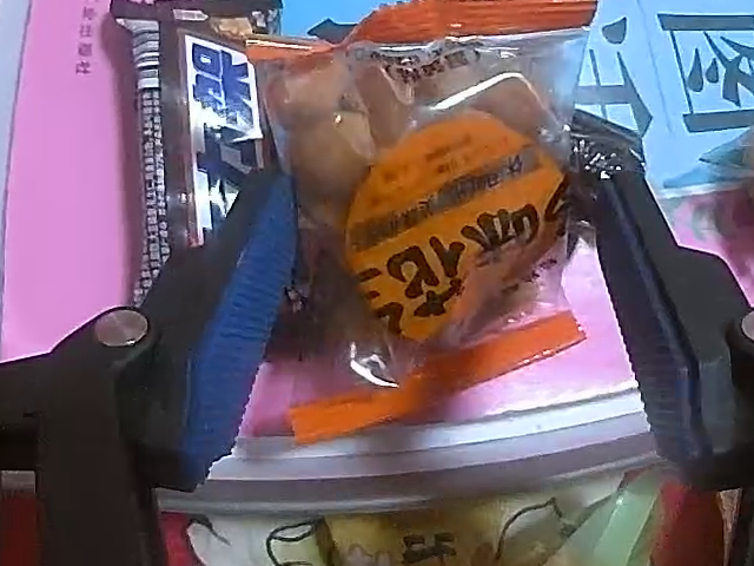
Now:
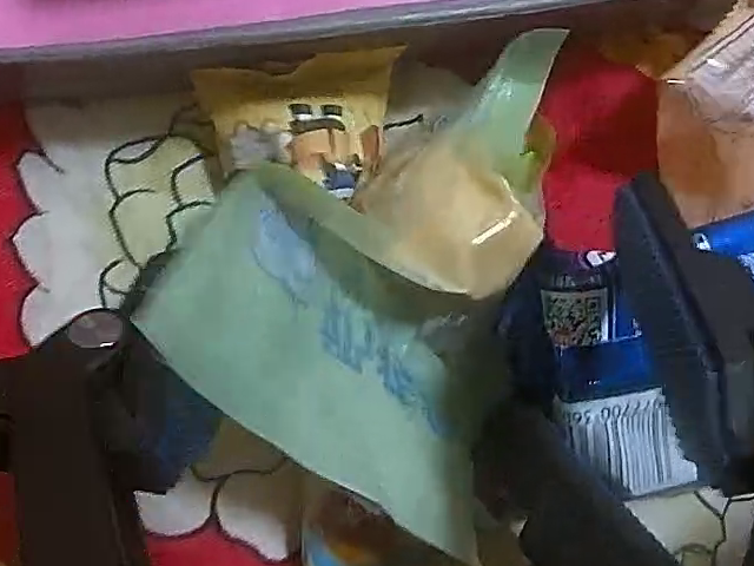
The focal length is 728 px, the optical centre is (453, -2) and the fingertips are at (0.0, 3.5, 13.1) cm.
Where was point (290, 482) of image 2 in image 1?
out of view
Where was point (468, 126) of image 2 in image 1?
[581, 547]
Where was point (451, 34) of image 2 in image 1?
[591, 466]
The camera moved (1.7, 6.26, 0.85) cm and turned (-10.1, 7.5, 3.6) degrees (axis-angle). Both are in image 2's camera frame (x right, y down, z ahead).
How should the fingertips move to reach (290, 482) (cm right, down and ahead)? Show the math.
In image 1: out of view, so can't triangulate
Estimated depth ≈ 11.1 cm
Right of the camera ≈ -3.0 cm
Down from the camera ≈ 9.0 cm
From the fingertips = (right, down, depth) - fingertips = (-3.0, 9.0, 11.1) - (0.0, 3.5, 13.1) = (-3.0, 5.5, -2.0) cm
Would the fingertips close on that exact spot? no
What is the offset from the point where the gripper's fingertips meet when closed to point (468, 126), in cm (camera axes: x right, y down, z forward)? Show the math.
In image 1: (581, 547)
Lens distortion: too large to triangulate
Estimated depth ≈ 12.5 cm
Right of the camera = (x - centre x) · depth / focal length = (468 - 453) · 12.5 / 728 = 0.3 cm
Down from the camera = (y - centre y) · depth / focal length = (126 - (-2)) · 12.5 / 728 = 2.2 cm
From the fingertips = (right, down, depth) - fingertips = (0.3, 2.2, 12.5) - (0.0, 3.5, 13.1) = (0.3, -1.3, -0.6) cm
Would the fingertips close on that exact spot? maybe
